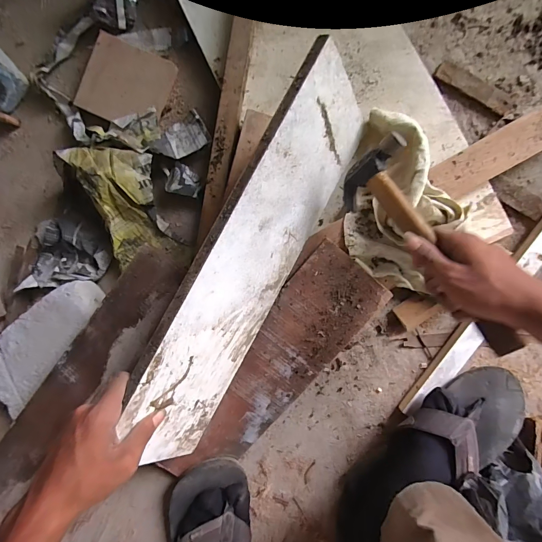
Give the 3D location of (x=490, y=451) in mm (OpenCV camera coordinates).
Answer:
(292, 239, 446)

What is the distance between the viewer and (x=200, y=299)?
0.346m

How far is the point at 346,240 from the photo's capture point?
0.453m

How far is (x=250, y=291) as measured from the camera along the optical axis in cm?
40.5

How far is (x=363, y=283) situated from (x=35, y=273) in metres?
0.472

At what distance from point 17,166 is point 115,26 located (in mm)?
263

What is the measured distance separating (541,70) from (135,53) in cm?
56.2

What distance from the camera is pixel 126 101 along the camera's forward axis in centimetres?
49.2

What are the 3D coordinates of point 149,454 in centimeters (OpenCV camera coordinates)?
(-13.7, 20.7, 38.0)

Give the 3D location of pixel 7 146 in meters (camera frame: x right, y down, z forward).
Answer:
(-0.420, -0.199, 0.535)

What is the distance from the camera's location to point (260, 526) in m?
0.509

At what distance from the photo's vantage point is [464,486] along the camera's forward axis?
1.300 ft

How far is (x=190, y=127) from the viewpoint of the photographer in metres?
0.486

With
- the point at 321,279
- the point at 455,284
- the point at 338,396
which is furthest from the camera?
the point at 338,396

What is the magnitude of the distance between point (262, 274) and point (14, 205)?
433mm

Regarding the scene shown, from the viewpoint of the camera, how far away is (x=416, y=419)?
1.413 feet

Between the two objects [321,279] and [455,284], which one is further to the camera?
[321,279]

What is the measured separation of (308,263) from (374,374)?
0.195 m

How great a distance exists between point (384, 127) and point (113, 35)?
0.422 m

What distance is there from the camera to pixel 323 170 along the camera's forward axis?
421mm

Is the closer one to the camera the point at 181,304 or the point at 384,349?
the point at 181,304

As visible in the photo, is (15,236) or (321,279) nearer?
(321,279)

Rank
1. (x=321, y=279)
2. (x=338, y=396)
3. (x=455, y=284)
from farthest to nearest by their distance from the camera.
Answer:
(x=338, y=396) → (x=321, y=279) → (x=455, y=284)
